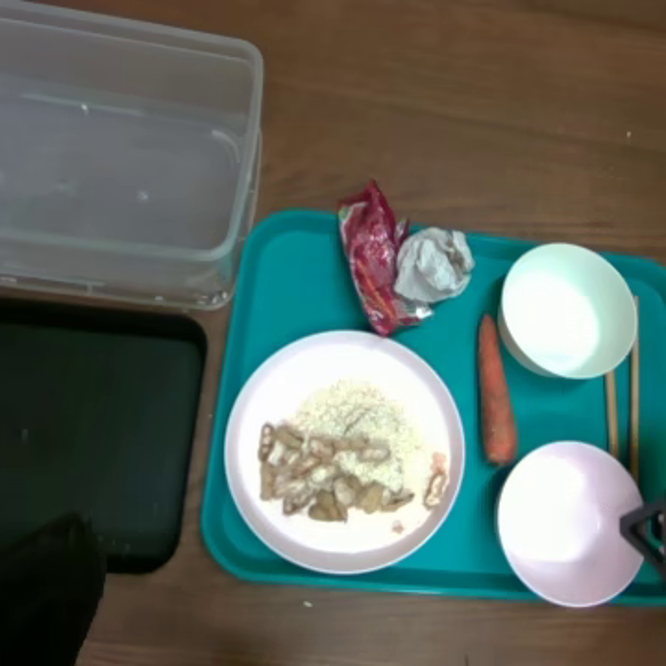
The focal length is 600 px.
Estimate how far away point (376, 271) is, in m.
0.513
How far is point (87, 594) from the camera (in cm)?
9.2
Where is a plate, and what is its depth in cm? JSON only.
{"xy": [341, 354], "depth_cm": 49.2}
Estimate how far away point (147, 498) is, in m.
0.454
